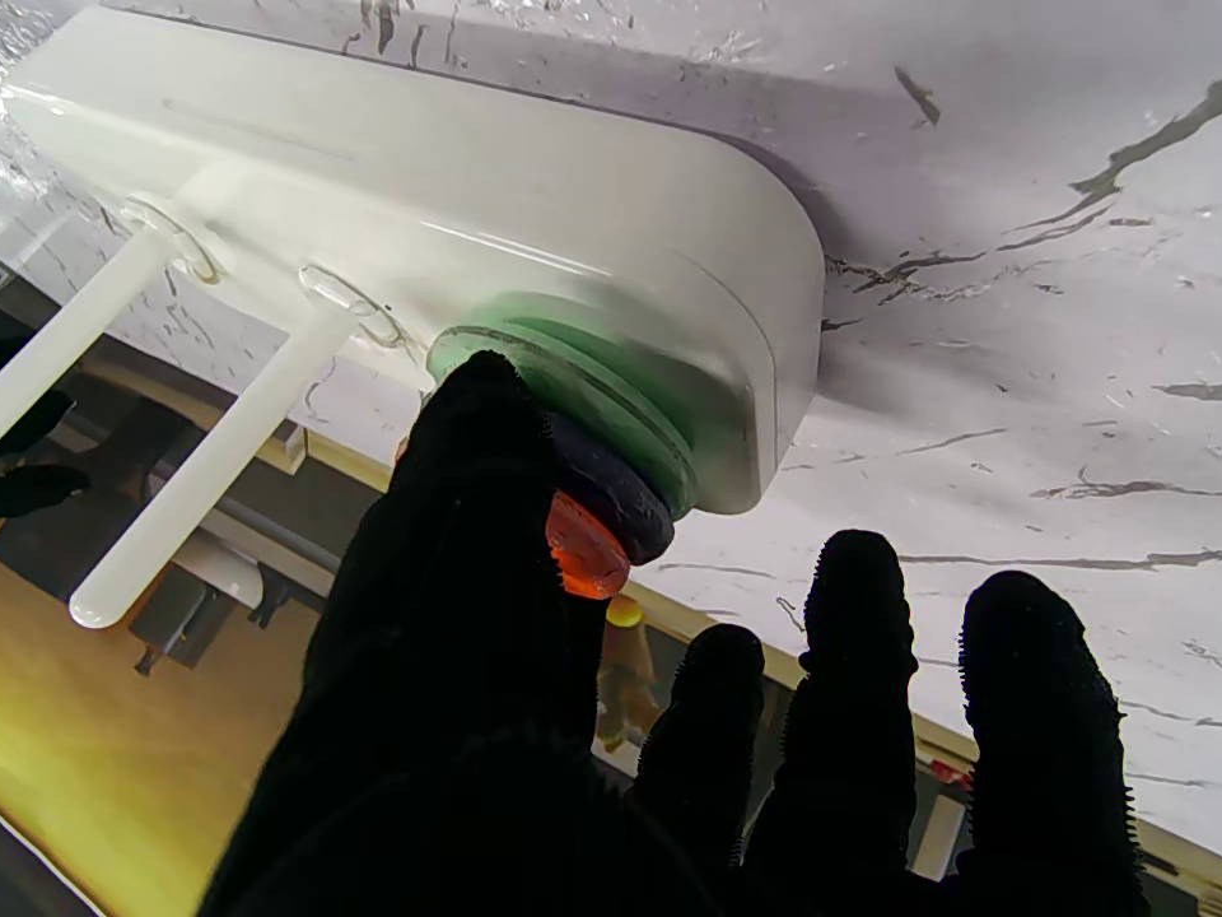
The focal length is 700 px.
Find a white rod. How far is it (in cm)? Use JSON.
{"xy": [110, 590], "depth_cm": 14.3}
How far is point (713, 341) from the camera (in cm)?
10.6
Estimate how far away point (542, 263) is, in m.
0.108
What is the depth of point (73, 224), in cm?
40.1
